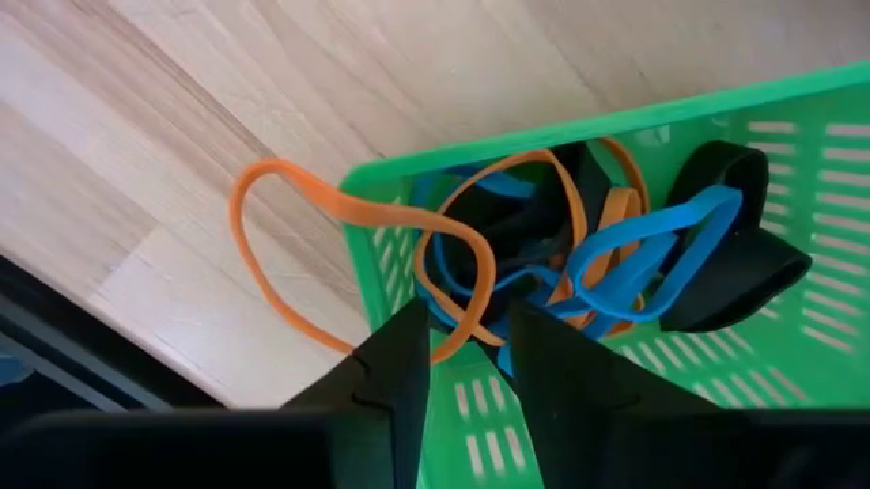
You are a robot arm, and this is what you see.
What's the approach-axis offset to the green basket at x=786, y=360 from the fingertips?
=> 38 mm along the approach axis.
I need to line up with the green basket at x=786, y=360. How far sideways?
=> Roughly 118 mm right.
